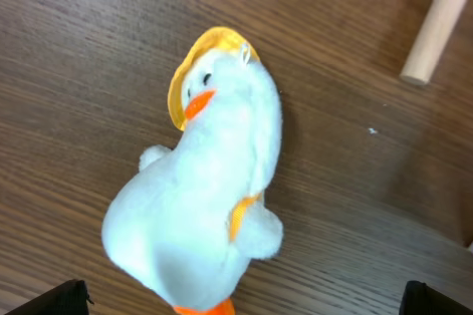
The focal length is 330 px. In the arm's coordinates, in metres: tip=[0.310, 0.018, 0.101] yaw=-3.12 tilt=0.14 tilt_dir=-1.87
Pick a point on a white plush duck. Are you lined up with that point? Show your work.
White plush duck: at (189, 222)
Going straight down, the gripper lands at: (240, 231)
Gap right in the image ≈ -0.022 m
Gap up in the image ≈ 0.002 m
Image right, in the arm's axes = (cos(yaw), sin(yaw)) = (cos(-3.12), sin(-3.12)) = (-1.000, -0.022)
Image up, in the arm's axes = (-sin(yaw), cos(yaw)) = (0.022, -1.000)
Move = gap right × image right + gap up × image up = -0.022 × (-1.000, -0.022) + 0.002 × (0.022, -1.000) = (0.022, -0.002) m
New position = tip + move = (0.310, 0.018) + (0.022, -0.002) = (0.332, 0.016) m
Distance to move = √(0.022² + (-0.002)²) = 0.022 m
Lined up (within 0.02 m)? 0.022 ≥ 0.02, so no
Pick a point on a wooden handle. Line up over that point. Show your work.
Wooden handle: at (432, 36)
Going straight down, the gripper lands at: (240, 231)
Gap right in the image ≈ 0.100 m
Gap up in the image ≈ 0.081 m
Image right, in the arm's axes = (cos(yaw), sin(yaw)) = (cos(-3.12), sin(-3.12)) = (-1.000, -0.022)
Image up, in the arm's axes = (-sin(yaw), cos(yaw)) = (0.022, -1.000)
Move = gap right × image right + gap up × image up = 0.100 × (-1.000, -0.022) + 0.081 × (0.022, -1.000) = (-0.098, -0.083) m
New position = tip + move = (0.310, 0.018) + (-0.098, -0.083) = (0.212, -0.065) m
Distance to move = √((-0.098)² + (-0.083)²) = 0.128 m
Lined up already (within 0.02 m)? 0.128 ≥ 0.02, so no
